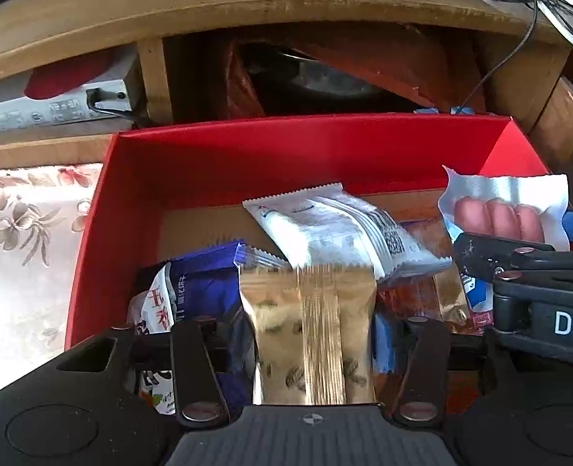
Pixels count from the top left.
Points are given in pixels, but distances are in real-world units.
From point 83,165, how far is point 374,239?
~22.3 cm.
What's the z-distance of point 209,180 from the camera?
~24.5 cm.
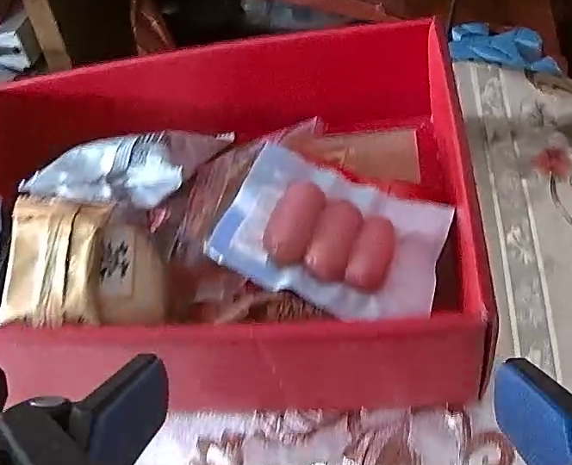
From point 327,369, how far is point 258,406?
~4.7 cm.
What's the z-distance of point 8,53 from the camera?
~43.5 cm.
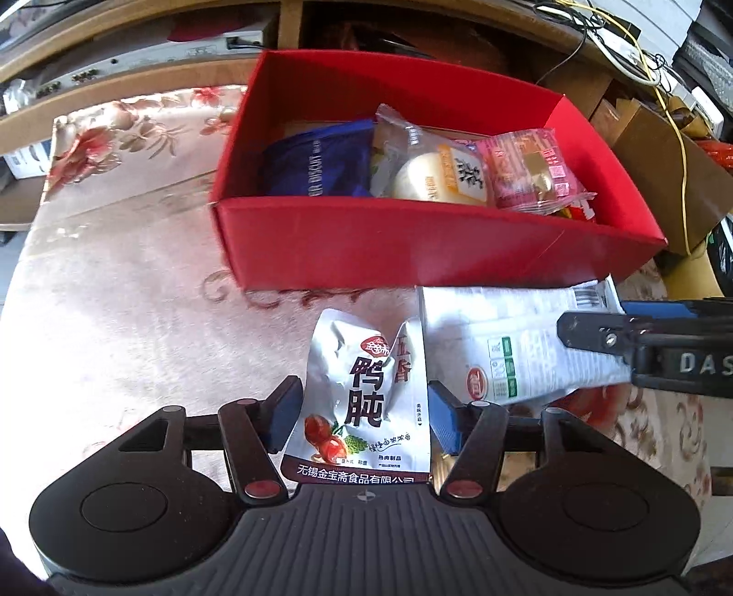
From point 583,215, how far is point 560,360?
~10.0 cm.
What's the z-distance of point 178,424 from the camera?
~8.0 cm.
